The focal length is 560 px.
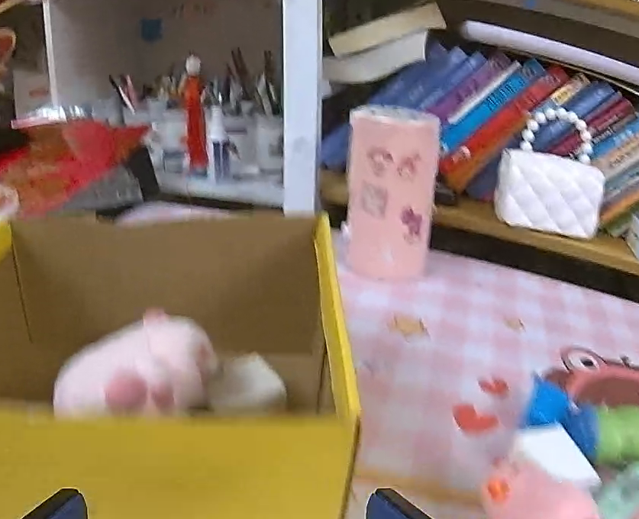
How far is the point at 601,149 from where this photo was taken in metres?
0.618

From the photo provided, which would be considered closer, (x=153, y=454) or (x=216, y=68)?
(x=153, y=454)

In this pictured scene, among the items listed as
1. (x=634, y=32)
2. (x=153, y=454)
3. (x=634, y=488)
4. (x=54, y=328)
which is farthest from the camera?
(x=634, y=32)

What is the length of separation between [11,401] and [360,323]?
11.45 inches

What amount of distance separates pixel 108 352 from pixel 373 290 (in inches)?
11.77

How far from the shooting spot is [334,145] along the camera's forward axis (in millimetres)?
710

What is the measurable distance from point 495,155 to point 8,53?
70.3 centimetres

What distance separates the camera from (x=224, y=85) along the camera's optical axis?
0.880m

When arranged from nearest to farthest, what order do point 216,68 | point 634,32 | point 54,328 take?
1. point 54,328
2. point 634,32
3. point 216,68

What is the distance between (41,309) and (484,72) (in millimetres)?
543

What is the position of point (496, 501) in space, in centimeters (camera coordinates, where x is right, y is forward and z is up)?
(10.0, 28.0, -12.5)

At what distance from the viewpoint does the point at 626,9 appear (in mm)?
505

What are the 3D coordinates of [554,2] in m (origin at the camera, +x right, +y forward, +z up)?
(0.288, 0.596, 0.314)

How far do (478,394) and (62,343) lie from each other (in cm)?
32.6

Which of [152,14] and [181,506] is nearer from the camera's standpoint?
[181,506]

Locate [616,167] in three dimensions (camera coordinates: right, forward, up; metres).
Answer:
(0.359, 0.618, 0.123)

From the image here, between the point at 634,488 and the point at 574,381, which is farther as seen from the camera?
the point at 574,381

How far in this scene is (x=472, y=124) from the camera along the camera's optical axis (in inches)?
26.06

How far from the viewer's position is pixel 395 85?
0.680 meters

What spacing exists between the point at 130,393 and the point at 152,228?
14.4 centimetres

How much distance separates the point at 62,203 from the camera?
1.973ft

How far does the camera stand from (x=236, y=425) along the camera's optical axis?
197 mm

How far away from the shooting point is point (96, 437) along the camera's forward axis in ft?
0.646
